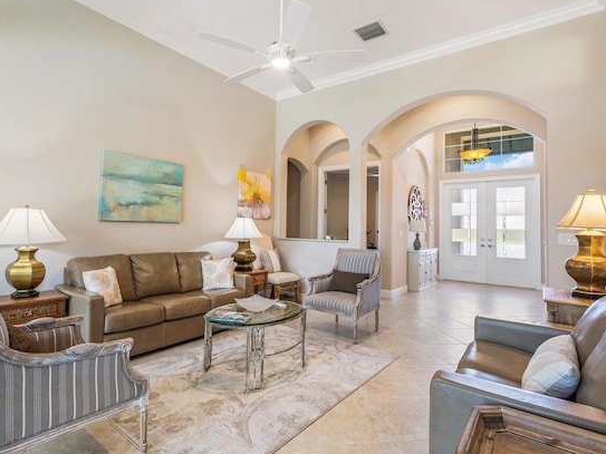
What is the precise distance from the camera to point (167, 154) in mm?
4198

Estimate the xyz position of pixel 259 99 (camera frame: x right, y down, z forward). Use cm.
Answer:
(-76, -218, 560)

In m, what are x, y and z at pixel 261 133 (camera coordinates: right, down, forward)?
(-0.73, -1.62, 5.66)

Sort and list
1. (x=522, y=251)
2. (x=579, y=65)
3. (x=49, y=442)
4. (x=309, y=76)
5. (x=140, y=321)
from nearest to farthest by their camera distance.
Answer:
(x=49, y=442) → (x=140, y=321) → (x=579, y=65) → (x=309, y=76) → (x=522, y=251)

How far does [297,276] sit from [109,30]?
408cm

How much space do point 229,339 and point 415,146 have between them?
5881mm

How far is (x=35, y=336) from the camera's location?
6.12ft

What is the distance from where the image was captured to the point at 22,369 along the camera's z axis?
141 cm

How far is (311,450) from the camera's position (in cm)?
189

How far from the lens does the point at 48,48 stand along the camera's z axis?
10.2 ft

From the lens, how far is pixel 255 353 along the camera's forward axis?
2737 mm

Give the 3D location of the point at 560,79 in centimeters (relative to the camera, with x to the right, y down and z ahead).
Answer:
(278, -160, 376)

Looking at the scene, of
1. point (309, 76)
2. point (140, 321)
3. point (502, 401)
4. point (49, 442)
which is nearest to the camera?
point (502, 401)

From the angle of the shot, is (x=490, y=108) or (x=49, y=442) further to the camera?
(x=490, y=108)

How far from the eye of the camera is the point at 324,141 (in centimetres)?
710

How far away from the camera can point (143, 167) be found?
12.8 ft

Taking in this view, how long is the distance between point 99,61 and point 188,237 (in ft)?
7.51

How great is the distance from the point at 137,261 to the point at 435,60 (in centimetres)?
454

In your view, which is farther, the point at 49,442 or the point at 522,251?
the point at 522,251

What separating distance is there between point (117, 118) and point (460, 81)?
13.9ft

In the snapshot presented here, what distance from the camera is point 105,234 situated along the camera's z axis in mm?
3595

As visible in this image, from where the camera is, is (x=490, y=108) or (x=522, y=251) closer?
(x=490, y=108)

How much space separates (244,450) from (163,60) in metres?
4.34
